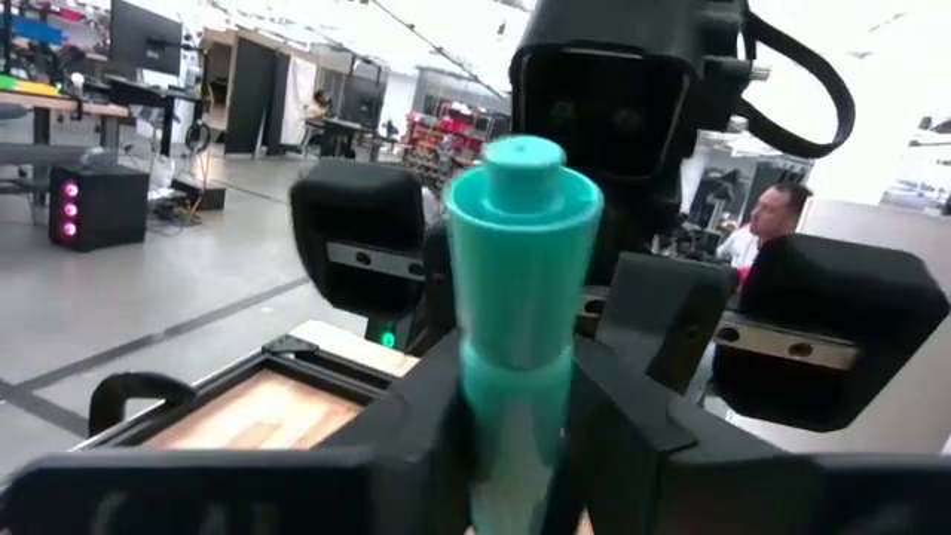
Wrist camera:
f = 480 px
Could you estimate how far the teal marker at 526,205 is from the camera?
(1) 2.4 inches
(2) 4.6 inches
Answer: (1)
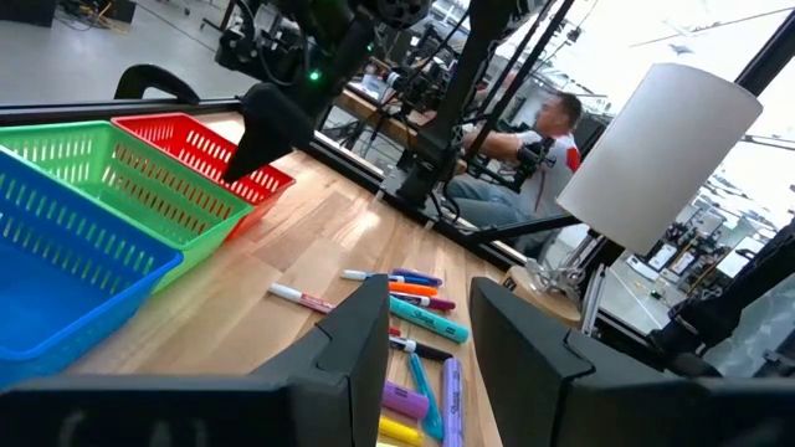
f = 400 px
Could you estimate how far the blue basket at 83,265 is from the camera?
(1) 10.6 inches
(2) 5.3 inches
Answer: (1)
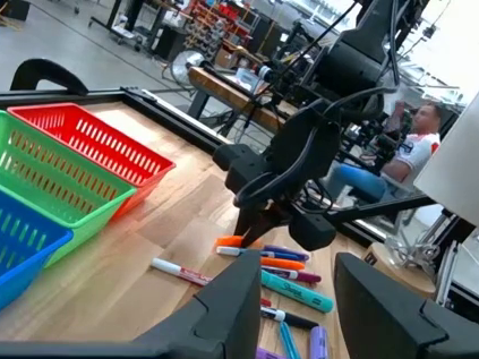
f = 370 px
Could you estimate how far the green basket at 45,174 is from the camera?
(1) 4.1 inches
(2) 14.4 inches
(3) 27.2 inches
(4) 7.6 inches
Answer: (2)
